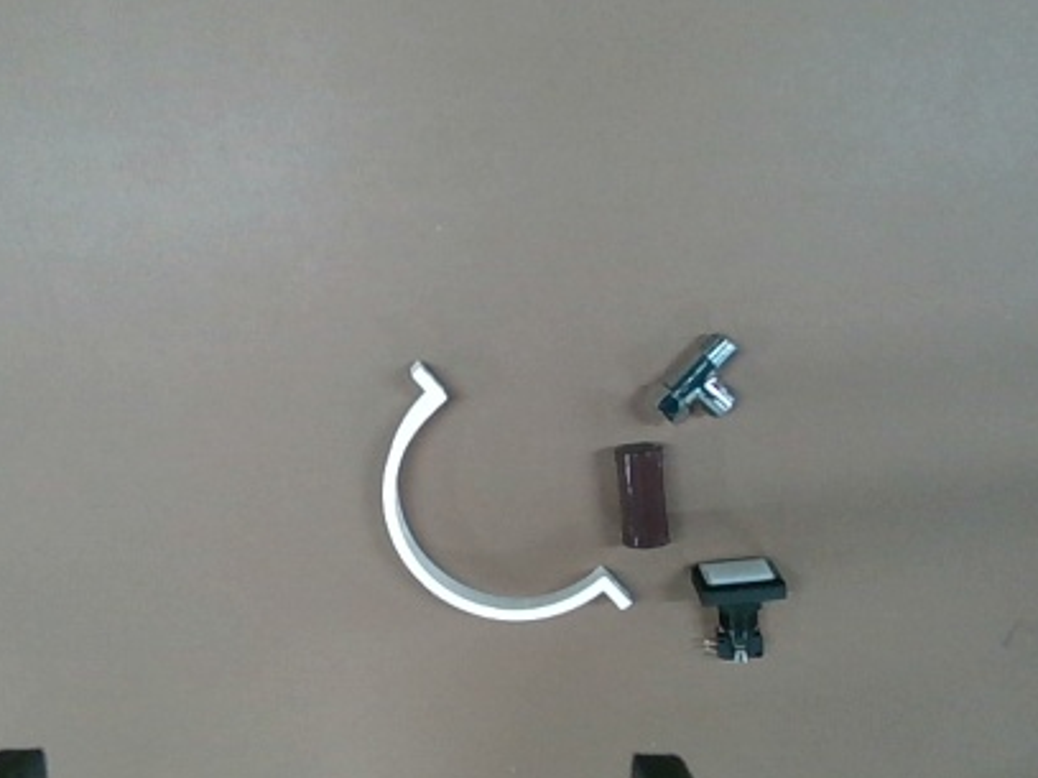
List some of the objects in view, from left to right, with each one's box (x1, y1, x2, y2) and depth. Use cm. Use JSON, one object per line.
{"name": "white curved plastic piece", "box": [383, 362, 632, 622], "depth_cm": 62.5}
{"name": "dark brown cylinder", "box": [615, 441, 671, 548], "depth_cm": 59.6}

